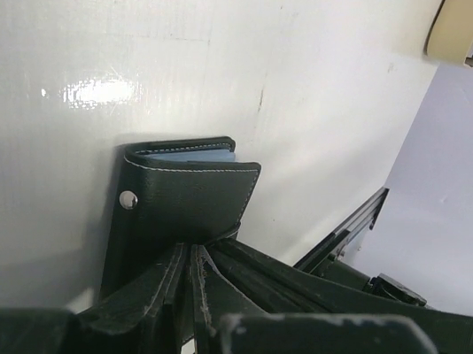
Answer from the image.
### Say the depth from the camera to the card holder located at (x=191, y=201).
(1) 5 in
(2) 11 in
(1) 5 in

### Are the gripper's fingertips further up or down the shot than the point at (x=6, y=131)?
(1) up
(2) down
(2) down

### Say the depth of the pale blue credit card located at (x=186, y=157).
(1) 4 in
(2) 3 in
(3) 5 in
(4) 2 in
(3) 5 in

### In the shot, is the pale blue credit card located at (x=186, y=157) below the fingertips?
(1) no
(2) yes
(1) no

